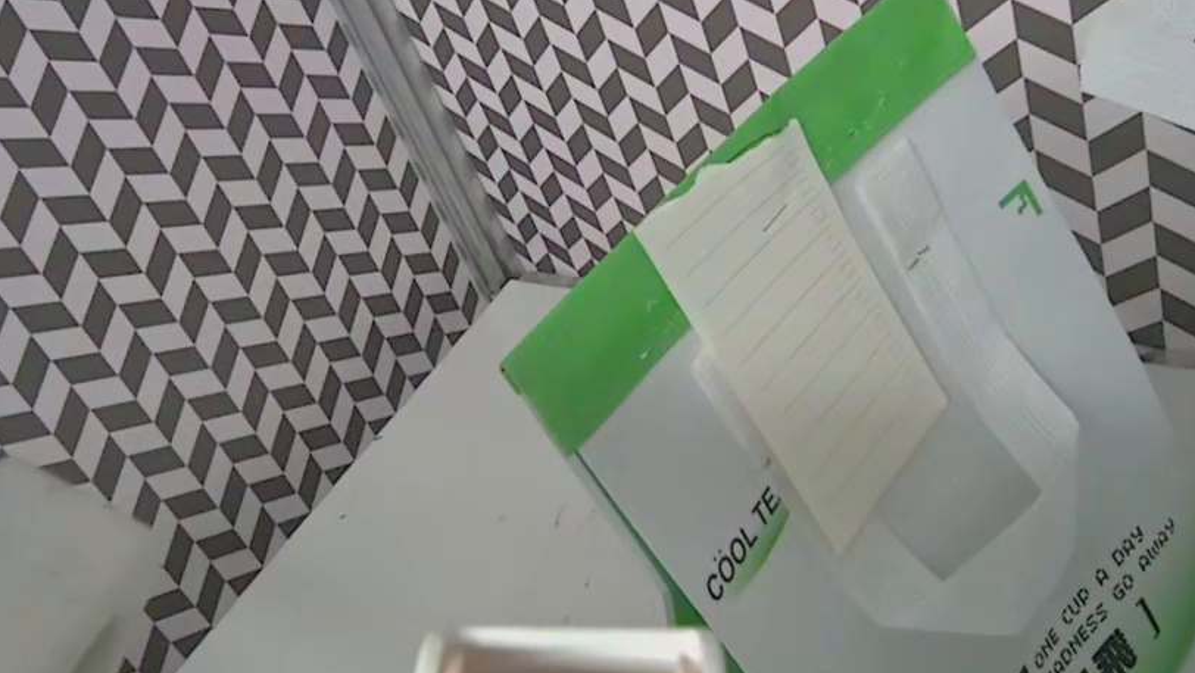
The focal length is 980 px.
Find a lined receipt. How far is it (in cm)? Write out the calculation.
Location: (752, 248)
Edge pixels: (709, 166), (897, 473)
Apparent size = sqrt((897 - 709)^2 + (473 - 166)^2) = 360 px
Actual size: about 10.9 cm
Depth = focal length * actual size / apparent size = 980 * 10.9 / 360 = 29.7 cm
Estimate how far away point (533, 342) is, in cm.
26.2
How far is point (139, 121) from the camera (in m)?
0.63
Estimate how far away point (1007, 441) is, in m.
0.33
